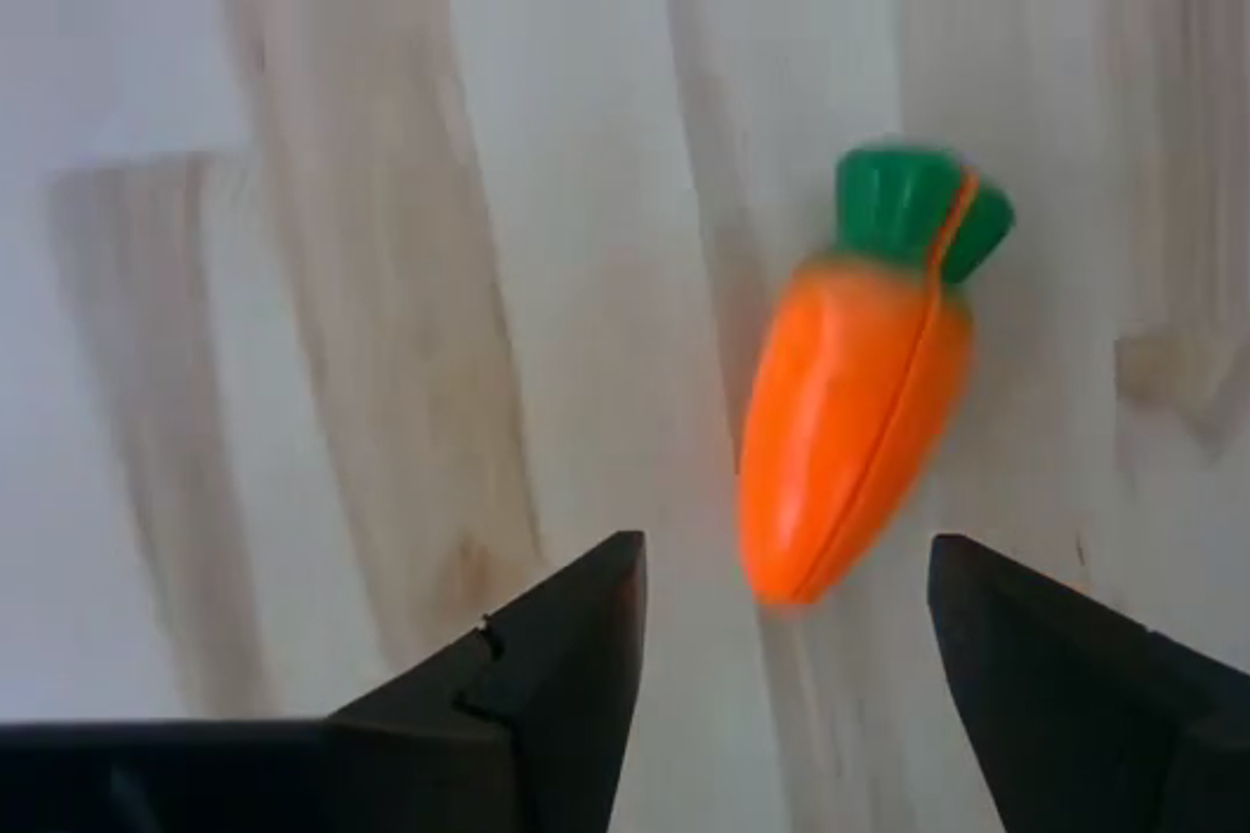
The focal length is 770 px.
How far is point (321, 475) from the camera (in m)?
0.179
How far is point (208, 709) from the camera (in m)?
0.183
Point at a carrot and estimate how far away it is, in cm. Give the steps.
Pixel: (859, 390)
Edges: (794, 607), (929, 150)
Apparent span = √((929 - 794)² + (607 - 150)²) = 477 px
Physical span ≈ 8.6 cm
Distance from the camera = focal length × physical span / apparent span = 770 × 8.6 / 477 = 13.9 cm
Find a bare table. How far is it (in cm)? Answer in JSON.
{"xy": [314, 355], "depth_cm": 17.6}
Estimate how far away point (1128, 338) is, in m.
0.198
